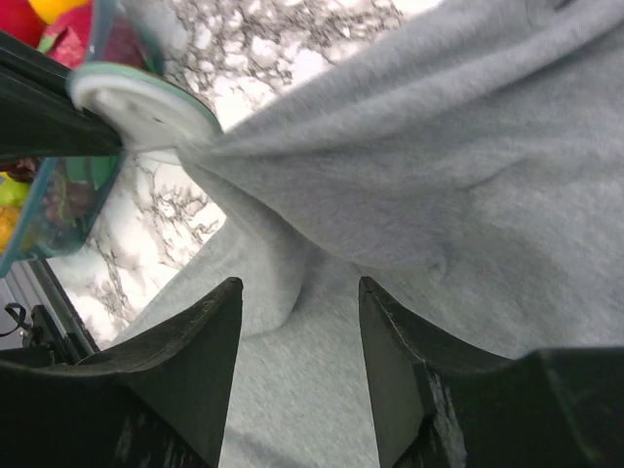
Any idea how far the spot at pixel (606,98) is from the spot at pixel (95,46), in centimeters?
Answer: It's about 37.8 cm.
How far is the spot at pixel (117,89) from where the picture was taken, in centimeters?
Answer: That's 11.1 cm.
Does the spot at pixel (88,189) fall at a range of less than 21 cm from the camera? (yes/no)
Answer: No
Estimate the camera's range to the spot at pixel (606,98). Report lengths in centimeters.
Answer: I'd estimate 17.9 cm.
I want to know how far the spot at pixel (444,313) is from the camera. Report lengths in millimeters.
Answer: Somewhere near 216 mm.
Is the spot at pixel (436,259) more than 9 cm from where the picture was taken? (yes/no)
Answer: Yes
